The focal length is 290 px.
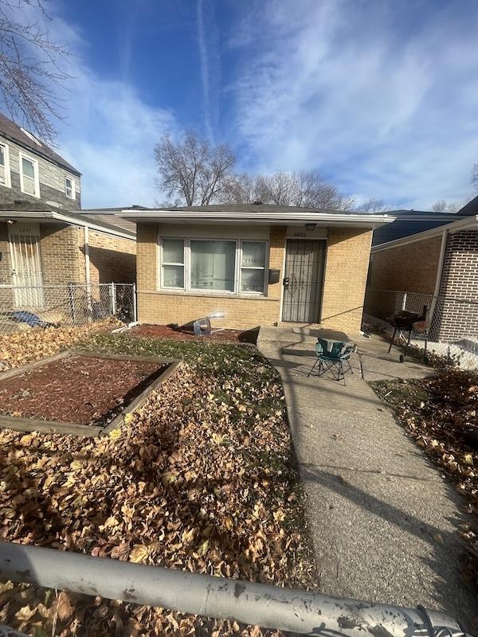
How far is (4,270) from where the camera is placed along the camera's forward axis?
9.93m

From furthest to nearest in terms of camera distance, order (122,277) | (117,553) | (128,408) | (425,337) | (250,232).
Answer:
(122,277)
(250,232)
(425,337)
(128,408)
(117,553)

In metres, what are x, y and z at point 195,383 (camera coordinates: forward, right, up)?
(4.63, -0.69, -1.03)

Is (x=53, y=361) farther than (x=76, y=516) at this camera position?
Yes

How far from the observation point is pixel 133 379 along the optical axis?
15.1 feet

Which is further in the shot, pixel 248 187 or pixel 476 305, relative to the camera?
pixel 248 187

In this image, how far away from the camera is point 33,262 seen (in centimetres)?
986

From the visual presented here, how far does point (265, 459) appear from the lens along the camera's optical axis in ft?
9.70

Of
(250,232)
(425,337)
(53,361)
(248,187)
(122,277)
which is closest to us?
(53,361)

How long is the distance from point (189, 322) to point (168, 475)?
6431 millimetres

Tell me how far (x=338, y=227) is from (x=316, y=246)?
0.74m

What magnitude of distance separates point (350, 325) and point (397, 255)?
4513 millimetres

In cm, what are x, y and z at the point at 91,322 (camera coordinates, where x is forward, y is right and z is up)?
(928, -470, -11)

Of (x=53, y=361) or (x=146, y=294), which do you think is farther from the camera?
(x=146, y=294)

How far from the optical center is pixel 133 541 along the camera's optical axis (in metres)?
1.96

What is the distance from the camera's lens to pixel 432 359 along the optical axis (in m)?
6.45

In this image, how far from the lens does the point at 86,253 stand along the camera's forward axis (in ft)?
32.0

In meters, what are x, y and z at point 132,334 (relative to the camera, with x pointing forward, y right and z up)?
(7.72, -2.82, -0.41)

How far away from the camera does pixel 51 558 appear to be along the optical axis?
3.10 ft

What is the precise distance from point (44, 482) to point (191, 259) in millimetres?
7031

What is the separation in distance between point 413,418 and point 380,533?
2265mm

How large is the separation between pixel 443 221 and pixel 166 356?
67.2ft

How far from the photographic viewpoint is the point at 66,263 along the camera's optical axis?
950cm
